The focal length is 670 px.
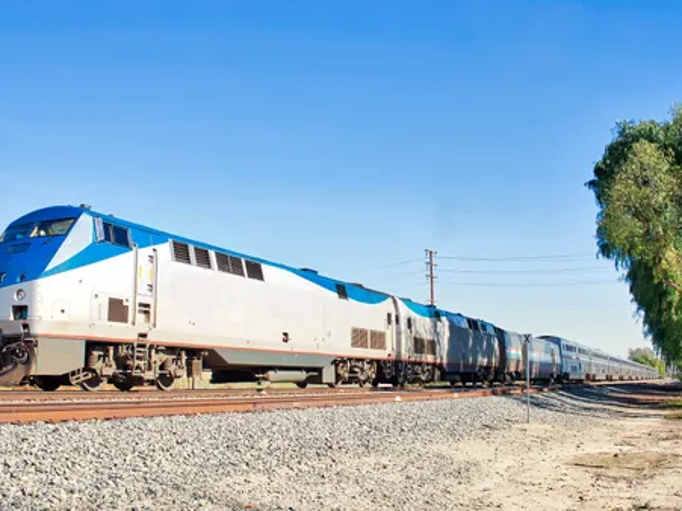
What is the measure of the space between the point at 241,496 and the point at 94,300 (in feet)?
27.8

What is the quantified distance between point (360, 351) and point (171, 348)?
1089 cm

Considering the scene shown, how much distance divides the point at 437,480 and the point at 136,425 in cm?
465

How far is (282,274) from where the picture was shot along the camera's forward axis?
22702mm

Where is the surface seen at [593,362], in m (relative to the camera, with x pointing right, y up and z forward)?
(23.73, -10.05, 65.13)

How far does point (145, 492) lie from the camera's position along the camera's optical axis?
7.10 m

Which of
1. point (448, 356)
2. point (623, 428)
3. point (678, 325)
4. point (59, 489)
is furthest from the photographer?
point (448, 356)

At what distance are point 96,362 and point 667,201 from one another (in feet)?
64.2

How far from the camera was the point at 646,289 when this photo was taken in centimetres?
2959

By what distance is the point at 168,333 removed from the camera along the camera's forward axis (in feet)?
54.8

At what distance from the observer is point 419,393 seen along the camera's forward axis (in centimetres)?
2216

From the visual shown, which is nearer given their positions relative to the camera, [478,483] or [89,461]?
[89,461]

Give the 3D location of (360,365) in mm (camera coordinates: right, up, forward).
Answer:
(780, -4430, 27345)

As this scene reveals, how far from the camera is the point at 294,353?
22.6 meters

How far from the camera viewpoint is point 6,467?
7113 millimetres

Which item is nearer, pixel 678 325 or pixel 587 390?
pixel 678 325

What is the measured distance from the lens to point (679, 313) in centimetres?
2700

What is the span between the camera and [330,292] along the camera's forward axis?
84.1 feet

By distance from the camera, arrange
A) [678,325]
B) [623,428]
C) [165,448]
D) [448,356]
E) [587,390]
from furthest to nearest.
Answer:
1. [587,390]
2. [448,356]
3. [678,325]
4. [623,428]
5. [165,448]

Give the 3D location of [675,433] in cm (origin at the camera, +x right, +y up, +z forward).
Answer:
(915, -488, 1911)

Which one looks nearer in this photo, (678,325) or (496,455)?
(496,455)

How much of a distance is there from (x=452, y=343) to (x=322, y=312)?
1370 centimetres

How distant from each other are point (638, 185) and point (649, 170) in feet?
2.10
